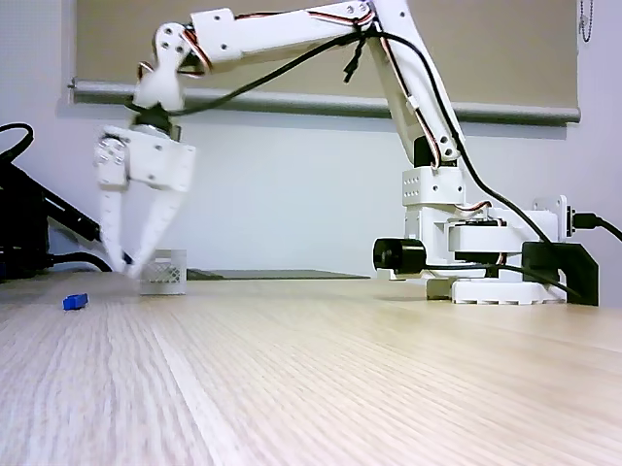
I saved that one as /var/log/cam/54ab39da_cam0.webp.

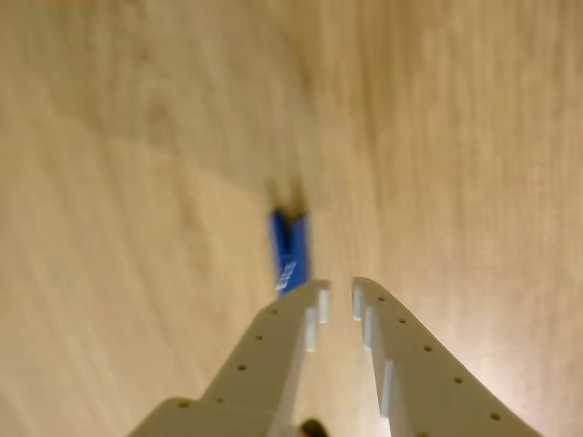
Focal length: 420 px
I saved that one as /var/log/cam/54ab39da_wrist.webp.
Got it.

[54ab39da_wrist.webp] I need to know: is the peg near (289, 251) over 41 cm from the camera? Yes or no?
No

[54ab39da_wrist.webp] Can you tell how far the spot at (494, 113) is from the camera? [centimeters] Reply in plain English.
14.6 cm, roughly.

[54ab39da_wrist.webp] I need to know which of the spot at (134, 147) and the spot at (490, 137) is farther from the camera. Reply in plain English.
That would be the spot at (134, 147).

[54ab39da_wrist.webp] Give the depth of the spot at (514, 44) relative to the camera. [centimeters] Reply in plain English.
Looks like 13.3 cm.

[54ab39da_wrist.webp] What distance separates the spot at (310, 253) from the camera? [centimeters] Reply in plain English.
Roughly 18.4 cm from the viewpoint.

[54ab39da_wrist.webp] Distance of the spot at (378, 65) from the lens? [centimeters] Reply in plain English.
Around 14.5 cm.

